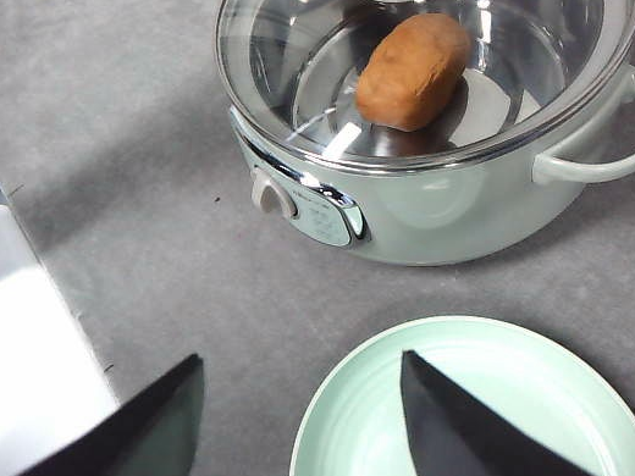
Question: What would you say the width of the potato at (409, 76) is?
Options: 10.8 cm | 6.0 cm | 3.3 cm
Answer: 6.0 cm

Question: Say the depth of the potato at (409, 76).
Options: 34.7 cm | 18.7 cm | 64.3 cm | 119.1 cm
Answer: 34.7 cm

